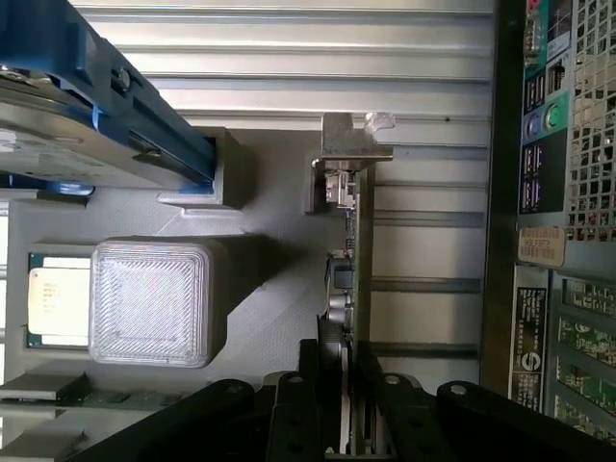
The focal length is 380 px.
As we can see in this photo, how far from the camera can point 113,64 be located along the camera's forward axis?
91mm

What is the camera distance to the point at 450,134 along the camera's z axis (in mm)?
222

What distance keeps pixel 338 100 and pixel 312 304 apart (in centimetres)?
12.1

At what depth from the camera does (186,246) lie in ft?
0.27

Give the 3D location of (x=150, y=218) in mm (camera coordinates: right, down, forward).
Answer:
(-92, -10, 221)

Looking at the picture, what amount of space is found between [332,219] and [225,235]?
0.205 ft

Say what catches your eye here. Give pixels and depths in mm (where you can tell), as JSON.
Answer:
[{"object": "blue-railed hard drive", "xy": [88, 126], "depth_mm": 98}, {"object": "gpu", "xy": [353, 242]}]

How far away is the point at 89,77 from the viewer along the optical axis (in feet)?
0.26

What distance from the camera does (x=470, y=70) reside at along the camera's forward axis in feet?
0.73

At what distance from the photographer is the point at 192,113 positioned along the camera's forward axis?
0.23 metres

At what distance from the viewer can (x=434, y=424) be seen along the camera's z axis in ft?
0.27

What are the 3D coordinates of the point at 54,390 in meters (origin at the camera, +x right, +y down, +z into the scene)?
(-0.135, 0.083, 0.199)

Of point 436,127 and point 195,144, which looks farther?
point 436,127

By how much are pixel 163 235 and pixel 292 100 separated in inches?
4.35

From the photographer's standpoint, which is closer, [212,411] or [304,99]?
[212,411]

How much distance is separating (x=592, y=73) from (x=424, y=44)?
0.320 ft

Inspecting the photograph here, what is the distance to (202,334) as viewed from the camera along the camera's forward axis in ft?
0.27

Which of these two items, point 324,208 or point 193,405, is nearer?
point 193,405
